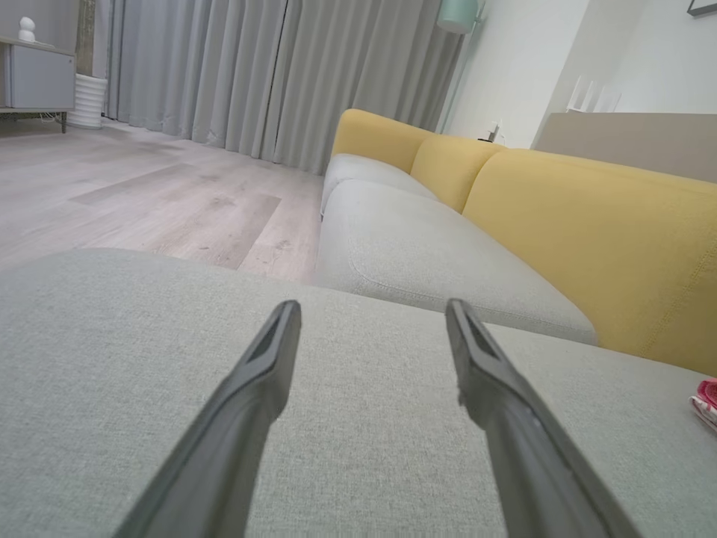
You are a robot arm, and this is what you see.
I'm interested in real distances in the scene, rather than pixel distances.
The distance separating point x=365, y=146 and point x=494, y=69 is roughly 102 centimetres.
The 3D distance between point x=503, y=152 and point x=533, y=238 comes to 62 centimetres.
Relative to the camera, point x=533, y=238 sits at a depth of 110 centimetres.
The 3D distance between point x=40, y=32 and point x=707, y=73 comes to 360 centimetres.
